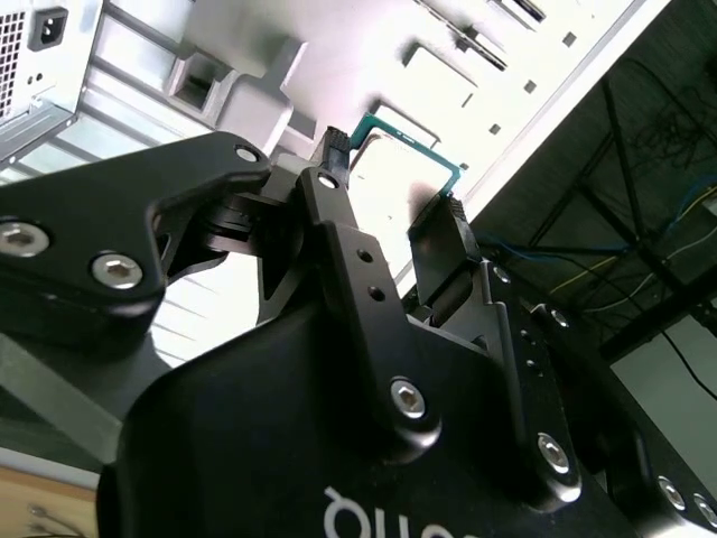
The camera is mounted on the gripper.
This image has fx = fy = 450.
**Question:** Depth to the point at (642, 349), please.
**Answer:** The point at (642, 349) appears at a camera distance of 1.250 m.

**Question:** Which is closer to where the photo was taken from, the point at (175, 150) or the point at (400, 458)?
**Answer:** Out of the point at (175, 150) and the point at (400, 458), closest to the camera is the point at (400, 458).

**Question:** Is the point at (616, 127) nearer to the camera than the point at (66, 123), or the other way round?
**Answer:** Depth-wise, of the point at (66, 123) and the point at (616, 127), the nearer is the point at (66, 123).

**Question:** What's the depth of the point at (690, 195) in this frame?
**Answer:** Judging by eye, the point at (690, 195) is 1.335 m from the camera.

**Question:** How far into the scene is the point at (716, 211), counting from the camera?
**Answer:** The picture puts the point at (716, 211) at a depth of 1.324 m.

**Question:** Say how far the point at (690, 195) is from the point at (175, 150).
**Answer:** The real-world distance between the point at (690, 195) and the point at (175, 150) is approximately 1.641 m.

